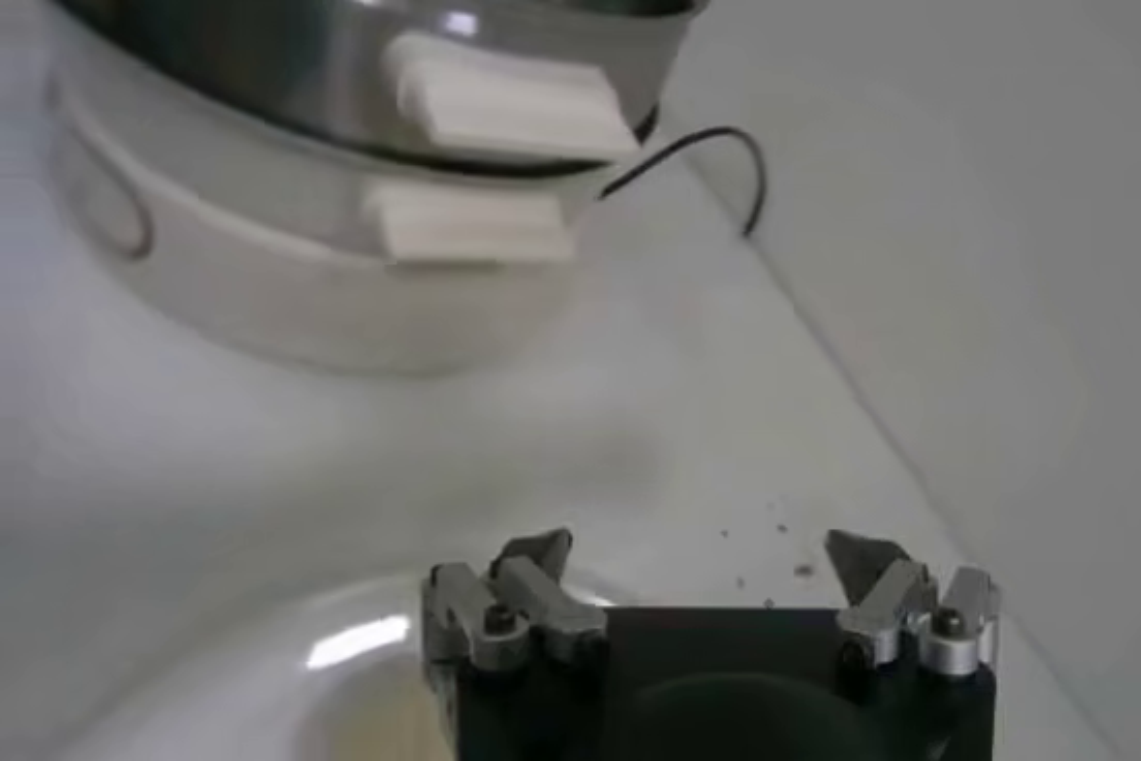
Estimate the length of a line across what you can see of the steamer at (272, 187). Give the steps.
True span ≈ 27.3 cm
Endpoints: (56, 187), (606, 187)
Span in the image = 606 − 56 = 550 px
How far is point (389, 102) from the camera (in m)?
0.236
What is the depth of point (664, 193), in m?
0.604
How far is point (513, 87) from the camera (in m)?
0.229
